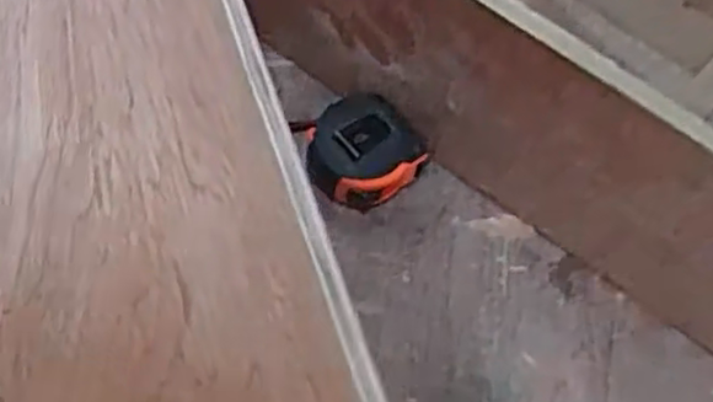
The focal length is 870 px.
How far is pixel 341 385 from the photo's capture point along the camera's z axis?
1.178ft

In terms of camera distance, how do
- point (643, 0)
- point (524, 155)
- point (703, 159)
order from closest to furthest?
1. point (703, 159)
2. point (524, 155)
3. point (643, 0)

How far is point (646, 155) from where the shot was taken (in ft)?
1.496

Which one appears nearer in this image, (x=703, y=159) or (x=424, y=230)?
(x=703, y=159)

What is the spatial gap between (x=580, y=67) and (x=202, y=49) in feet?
0.610

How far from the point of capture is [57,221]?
35.8 centimetres

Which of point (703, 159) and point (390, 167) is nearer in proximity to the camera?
point (703, 159)

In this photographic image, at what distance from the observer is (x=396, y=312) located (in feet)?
1.785

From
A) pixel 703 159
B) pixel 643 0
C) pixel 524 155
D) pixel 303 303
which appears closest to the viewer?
pixel 303 303

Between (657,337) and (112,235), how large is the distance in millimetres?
353

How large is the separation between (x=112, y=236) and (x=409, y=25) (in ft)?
0.718

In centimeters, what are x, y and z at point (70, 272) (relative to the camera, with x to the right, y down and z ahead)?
(-11.7, 2.9, 35.0)

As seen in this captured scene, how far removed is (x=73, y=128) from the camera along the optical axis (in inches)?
14.95

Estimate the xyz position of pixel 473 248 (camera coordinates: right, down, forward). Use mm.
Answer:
(76, 31, 568)

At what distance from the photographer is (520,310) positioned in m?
0.553

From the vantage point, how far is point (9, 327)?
33.2 cm

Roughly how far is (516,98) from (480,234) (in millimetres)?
114

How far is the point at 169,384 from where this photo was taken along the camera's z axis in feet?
1.121

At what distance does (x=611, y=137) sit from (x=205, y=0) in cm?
21.9

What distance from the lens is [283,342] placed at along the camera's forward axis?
0.363 m

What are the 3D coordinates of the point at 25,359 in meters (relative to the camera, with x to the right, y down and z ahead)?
(-0.129, 0.062, 0.330)

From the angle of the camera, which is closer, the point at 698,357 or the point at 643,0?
the point at 698,357

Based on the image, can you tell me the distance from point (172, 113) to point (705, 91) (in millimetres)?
385
